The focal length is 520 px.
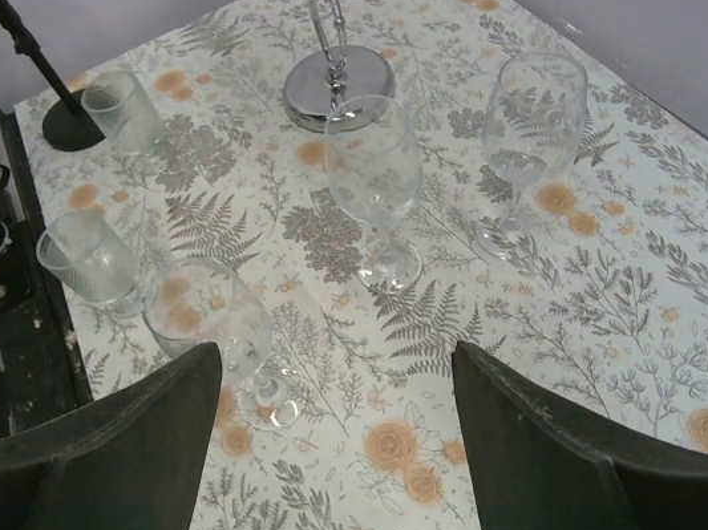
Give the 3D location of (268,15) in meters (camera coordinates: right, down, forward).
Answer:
(-0.132, -0.386, 0.816)

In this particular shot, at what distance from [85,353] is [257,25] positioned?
0.548 meters

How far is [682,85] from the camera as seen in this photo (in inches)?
23.77

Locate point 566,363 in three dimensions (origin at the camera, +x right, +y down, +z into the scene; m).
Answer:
(0.191, 0.089, 0.470)

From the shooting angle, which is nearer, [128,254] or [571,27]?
[128,254]

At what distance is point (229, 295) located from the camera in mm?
332

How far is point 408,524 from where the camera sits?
16.40 inches

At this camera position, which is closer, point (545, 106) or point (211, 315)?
point (211, 315)

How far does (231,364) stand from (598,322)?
339mm

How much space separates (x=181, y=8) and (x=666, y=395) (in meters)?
0.869

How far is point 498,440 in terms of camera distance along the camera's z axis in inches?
4.21

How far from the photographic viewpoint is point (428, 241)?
0.558m

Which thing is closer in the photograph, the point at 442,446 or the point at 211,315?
the point at 211,315

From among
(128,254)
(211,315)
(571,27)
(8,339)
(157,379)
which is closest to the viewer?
(157,379)

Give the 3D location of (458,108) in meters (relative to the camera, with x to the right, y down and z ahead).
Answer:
(0.129, -0.193, 0.656)

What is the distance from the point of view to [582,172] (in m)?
0.579

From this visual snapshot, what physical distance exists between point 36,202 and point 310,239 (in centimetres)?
38.5

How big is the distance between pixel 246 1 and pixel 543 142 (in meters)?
0.629

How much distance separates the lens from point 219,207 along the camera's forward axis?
2.041 feet

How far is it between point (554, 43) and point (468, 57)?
0.367ft

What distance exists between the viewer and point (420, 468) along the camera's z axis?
43.8 cm

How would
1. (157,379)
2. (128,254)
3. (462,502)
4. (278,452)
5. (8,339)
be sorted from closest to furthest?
(157,379)
(462,502)
(278,452)
(128,254)
(8,339)

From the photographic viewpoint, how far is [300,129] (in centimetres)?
67.3
